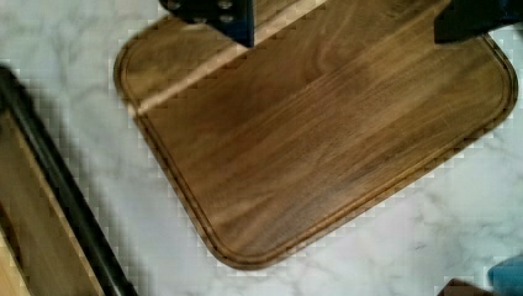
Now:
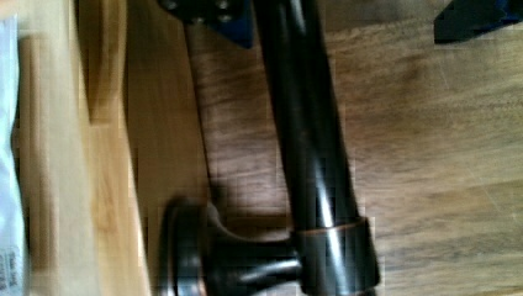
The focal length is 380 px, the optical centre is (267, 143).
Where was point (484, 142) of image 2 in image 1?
[379, 109]
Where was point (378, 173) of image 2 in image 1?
[343, 139]
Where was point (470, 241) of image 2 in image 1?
[391, 150]
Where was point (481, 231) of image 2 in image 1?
[394, 145]
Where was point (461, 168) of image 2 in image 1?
[375, 123]
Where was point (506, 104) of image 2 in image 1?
[381, 90]
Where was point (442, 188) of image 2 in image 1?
[371, 134]
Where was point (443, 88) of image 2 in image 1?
[353, 94]
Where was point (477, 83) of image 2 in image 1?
[366, 86]
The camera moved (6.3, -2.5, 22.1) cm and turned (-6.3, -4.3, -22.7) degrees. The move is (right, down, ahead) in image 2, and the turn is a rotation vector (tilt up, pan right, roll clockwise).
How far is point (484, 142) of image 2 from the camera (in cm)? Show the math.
Same point in image 1: (379, 109)
Lens distortion: small
With the camera's turn undone = (379, 109) rotated by (6.3, 4.3, 22.7) degrees = (424, 120)
Shift in x = 424 - 484 = -60 px
Pixels from centre = 424 - 267 = 157 px
Depth = (focal length * move right - pixels from centre * move ahead) / shift = (380 * 6.3 - 157 * 22.1) / (-60) = (2394 - 3469.7) / (-60) = -1075.7 / (-60) = 17.9 cm
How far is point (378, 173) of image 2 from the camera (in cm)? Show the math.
Same point in image 1: (343, 139)
Lens distortion: small
With the camera's turn undone = (343, 139) rotated by (6.3, 4.3, 22.7) degrees = (377, 134)
Shift in y = 134 - 173 = -39 px
Pixels from centre = 134 - 143 = -9 px
Depth = (focal length * move down - pixels from centre * move ahead) / shift = (380 * (-2.5) - (-9) * 22.1) / (-39) = (-950 - (-198.9)) / (-39) = -751.1 / (-39) = 19.3 cm
